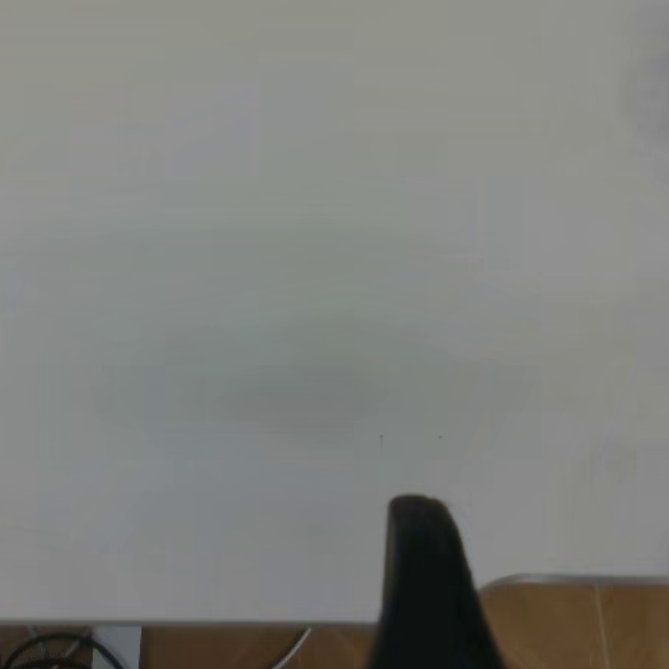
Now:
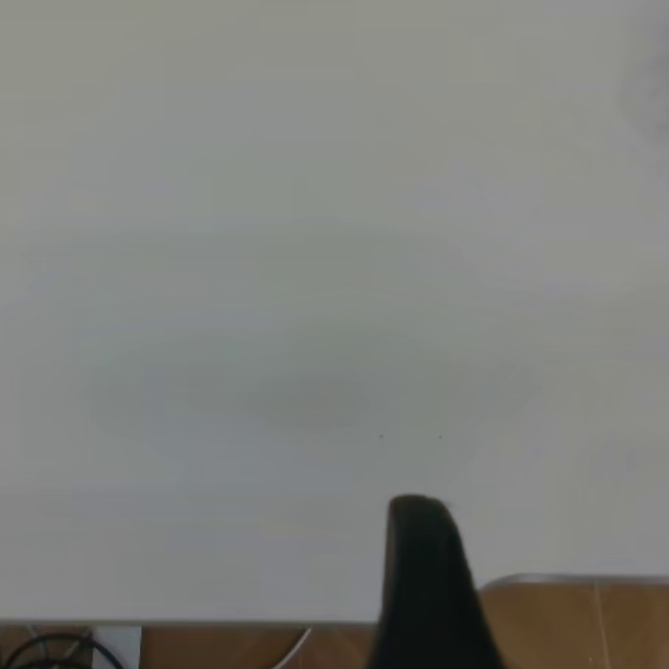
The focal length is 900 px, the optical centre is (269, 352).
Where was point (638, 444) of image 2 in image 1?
[638, 444]
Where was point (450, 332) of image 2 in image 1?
[450, 332]
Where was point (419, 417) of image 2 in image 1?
[419, 418]
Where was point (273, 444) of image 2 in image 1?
[274, 444]
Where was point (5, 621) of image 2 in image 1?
[7, 621]
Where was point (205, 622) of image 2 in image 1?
[206, 622]
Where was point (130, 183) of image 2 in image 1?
[131, 183]
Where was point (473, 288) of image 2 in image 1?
[474, 288]
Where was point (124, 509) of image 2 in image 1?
[125, 508]
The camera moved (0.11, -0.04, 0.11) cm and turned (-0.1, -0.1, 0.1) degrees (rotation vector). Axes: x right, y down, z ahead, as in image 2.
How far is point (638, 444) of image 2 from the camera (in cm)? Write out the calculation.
Same point in image 1: (638, 444)
Lens distortion: small
Without the rotation = (638, 444) rotated by (0.1, 0.1, -0.1) degrees = (640, 442)
Disparity in x = 640 − 638 = 2 px, too small to triangulate
Depth by eye ≈ 48.7 cm
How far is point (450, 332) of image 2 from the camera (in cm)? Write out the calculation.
Same point in image 1: (450, 332)
Lens distortion: small
Without the rotation = (450, 332) rotated by (0.1, 0.1, -0.1) degrees = (452, 330)
Disparity in x = 452 − 450 = 2 px, too small to triangulate
Depth by eye ≈ 51.9 cm
